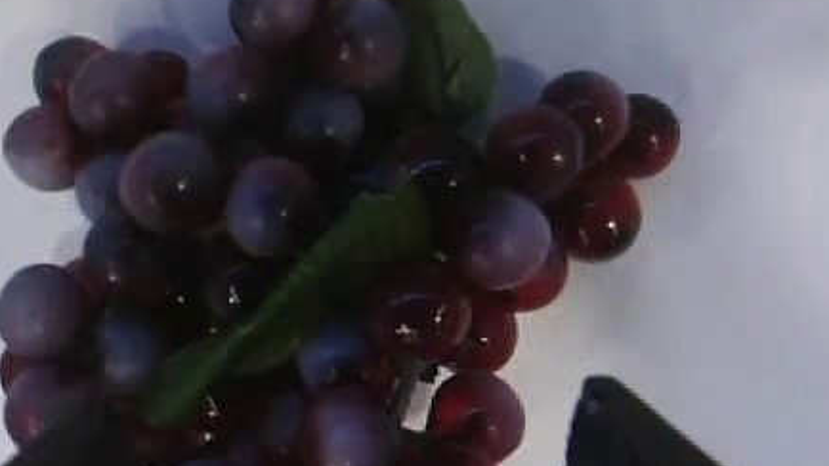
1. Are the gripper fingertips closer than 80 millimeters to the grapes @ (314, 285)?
yes
